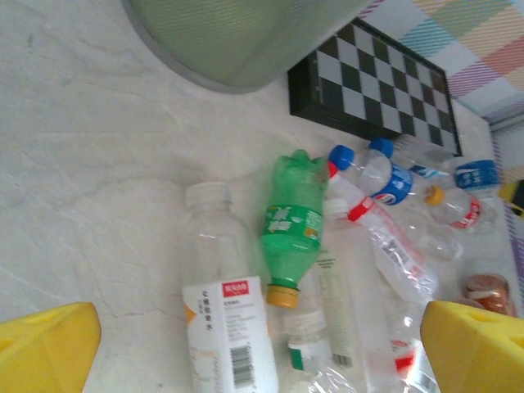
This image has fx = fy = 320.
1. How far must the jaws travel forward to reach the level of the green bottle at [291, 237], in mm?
The green bottle at [291, 237] is 188 mm ahead.
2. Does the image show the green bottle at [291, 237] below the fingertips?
No.
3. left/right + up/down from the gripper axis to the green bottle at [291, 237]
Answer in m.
Aligning the claw with the green bottle at [291, 237] in the end effector's frame takes 0.032 m to the right and 0.094 m down.
